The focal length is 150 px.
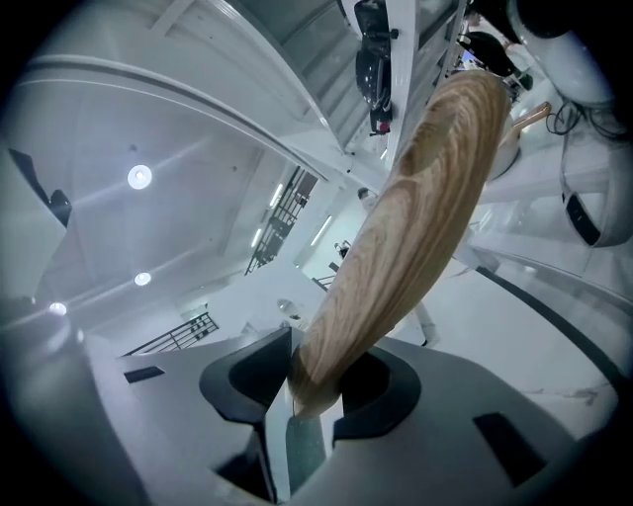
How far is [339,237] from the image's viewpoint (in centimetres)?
480.8

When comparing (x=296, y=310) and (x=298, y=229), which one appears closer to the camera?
(x=296, y=310)

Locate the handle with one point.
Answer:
(414, 209)

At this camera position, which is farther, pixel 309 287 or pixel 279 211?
pixel 279 211

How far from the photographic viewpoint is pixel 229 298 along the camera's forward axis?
3812mm

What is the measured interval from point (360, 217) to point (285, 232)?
2438 millimetres

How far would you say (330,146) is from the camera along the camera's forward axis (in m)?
1.212

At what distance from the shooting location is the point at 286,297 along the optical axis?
3.052 meters

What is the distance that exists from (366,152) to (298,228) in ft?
11.544

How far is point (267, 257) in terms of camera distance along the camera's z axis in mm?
5243

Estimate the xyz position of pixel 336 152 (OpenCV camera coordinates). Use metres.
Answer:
(0.193, -0.912, 1.204)

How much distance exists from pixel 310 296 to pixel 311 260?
2519mm

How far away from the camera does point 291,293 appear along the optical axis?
2.986 metres

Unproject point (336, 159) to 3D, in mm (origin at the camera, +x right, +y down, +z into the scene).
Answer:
(193, -848, 1221)

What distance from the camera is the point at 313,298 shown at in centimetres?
281.3

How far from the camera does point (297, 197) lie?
440.6 cm

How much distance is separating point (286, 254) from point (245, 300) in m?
1.922

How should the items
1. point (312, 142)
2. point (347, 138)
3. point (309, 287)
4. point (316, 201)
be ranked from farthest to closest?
point (316, 201) → point (309, 287) → point (312, 142) → point (347, 138)
